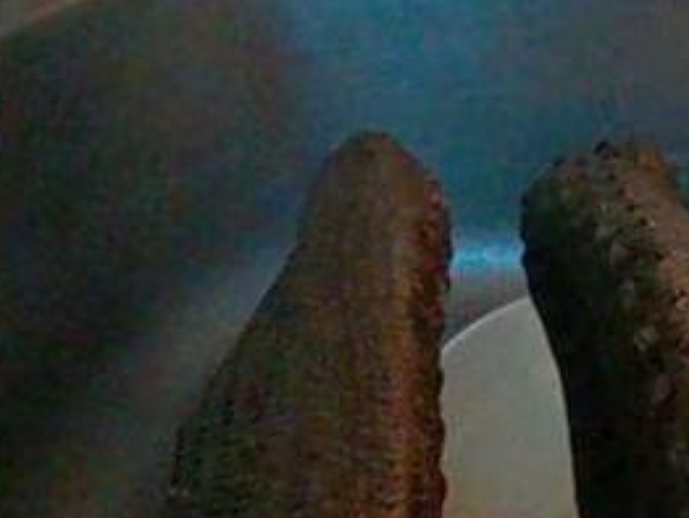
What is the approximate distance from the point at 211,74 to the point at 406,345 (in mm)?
389

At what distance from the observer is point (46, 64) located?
0.41m

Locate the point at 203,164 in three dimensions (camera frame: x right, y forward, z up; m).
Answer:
(-0.060, 0.456, 0.042)

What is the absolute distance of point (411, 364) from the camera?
0.07m

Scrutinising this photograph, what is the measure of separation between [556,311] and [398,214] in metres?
0.02

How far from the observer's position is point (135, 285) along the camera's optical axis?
0.45 m

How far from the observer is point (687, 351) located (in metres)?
0.07

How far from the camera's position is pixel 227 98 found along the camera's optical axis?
45.1 centimetres

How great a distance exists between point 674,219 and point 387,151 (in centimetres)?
2.9

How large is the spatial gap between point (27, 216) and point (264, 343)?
34.1 centimetres

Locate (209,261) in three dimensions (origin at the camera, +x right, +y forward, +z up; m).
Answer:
(-0.059, 0.469, 0.000)

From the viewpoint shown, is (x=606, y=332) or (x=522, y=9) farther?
(x=522, y=9)

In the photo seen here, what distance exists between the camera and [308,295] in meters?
0.08

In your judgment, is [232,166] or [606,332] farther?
[232,166]

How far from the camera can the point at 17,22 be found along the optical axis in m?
0.40

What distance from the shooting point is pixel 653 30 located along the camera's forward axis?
41.8 cm

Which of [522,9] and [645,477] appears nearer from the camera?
[645,477]

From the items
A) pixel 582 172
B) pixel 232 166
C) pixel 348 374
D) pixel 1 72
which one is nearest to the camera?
pixel 348 374

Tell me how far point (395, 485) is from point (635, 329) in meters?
0.02

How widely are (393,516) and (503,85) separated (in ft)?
1.30

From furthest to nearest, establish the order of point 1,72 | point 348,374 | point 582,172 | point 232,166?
point 232,166
point 1,72
point 582,172
point 348,374

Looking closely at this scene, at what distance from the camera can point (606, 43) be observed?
1.395 ft

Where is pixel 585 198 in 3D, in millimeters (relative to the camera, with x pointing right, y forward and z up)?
(20, 85, 5)
